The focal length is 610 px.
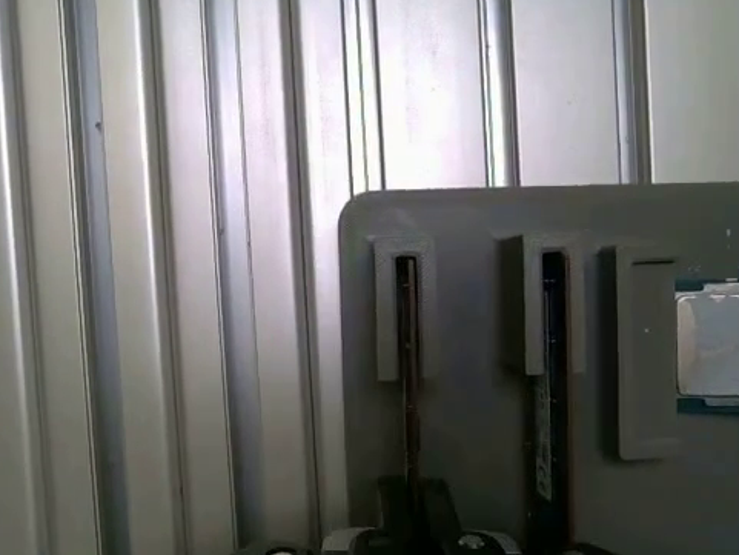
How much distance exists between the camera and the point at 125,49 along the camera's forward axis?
17.2cm

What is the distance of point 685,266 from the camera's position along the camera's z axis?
0.164m

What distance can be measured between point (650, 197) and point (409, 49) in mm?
78

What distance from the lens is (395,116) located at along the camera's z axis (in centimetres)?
17.3

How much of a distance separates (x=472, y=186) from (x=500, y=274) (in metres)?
0.028

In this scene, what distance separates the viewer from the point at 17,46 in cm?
17.2

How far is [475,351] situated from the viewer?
6.37 inches

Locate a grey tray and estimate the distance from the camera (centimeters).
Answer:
(477, 228), 16.3 centimeters

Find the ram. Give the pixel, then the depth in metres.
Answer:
(407, 334), 0.156 metres

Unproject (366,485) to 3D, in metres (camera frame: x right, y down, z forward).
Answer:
(-0.001, 0.057, 0.164)

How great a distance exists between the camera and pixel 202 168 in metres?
0.172

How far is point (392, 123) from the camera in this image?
0.173m

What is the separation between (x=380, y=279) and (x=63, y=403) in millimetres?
98

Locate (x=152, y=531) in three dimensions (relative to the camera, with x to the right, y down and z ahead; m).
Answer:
(-0.062, 0.073, 0.170)

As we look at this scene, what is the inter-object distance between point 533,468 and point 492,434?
0.015 meters

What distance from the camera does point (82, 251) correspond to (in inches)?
6.74
